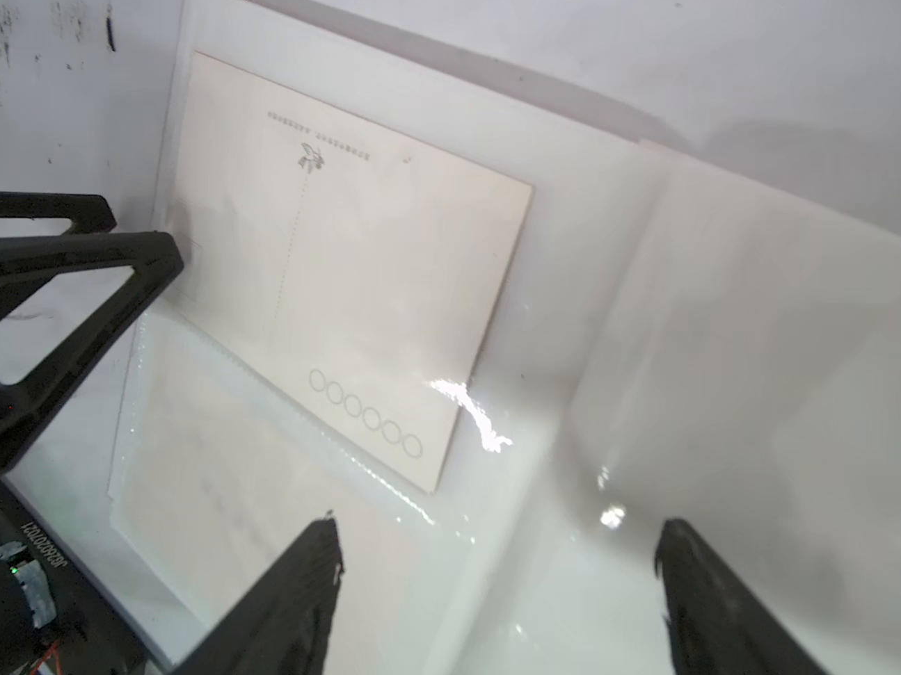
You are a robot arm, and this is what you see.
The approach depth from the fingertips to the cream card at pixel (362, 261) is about 2.9 inches.
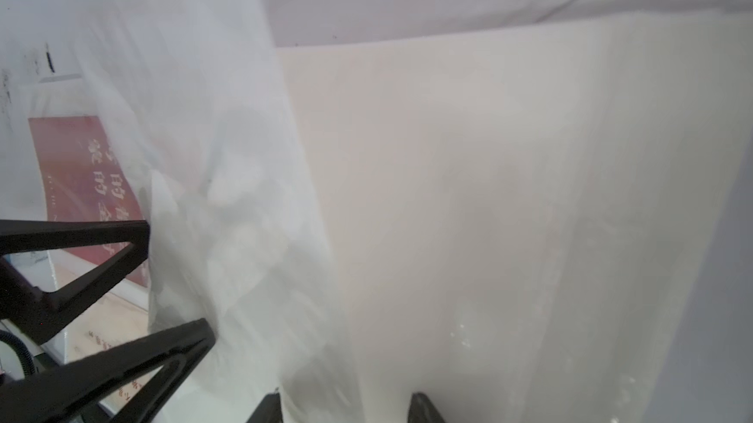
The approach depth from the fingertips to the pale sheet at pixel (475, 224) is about 0.8 inches.
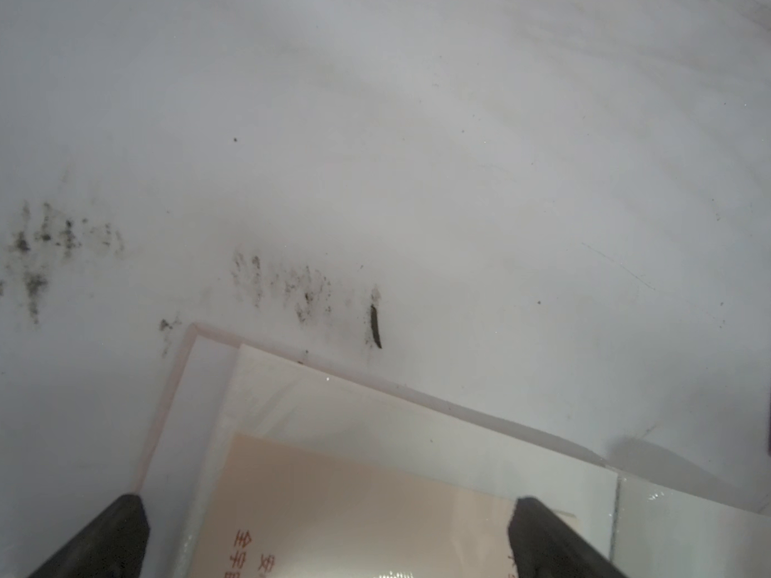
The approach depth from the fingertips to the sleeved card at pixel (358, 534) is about 0.6 inches.
